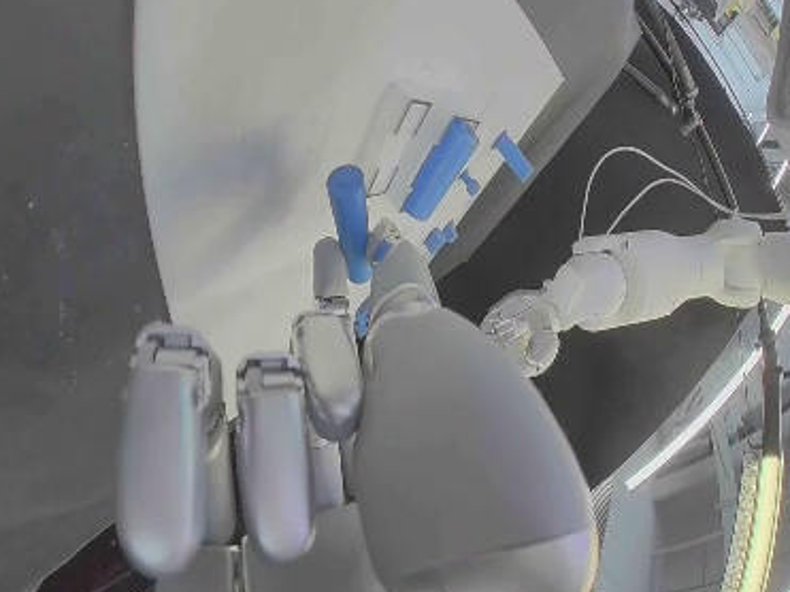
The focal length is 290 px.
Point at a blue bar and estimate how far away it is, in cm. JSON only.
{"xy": [452, 154], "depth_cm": 16.1}
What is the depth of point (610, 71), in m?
0.378
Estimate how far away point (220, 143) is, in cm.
8.6
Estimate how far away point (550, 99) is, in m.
0.289
